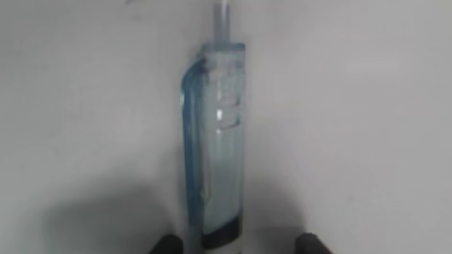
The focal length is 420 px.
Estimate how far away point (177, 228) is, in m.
0.116
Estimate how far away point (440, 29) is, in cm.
10.4
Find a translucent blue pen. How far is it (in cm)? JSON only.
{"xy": [211, 96], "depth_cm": 9.7}
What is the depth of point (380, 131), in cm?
11.1
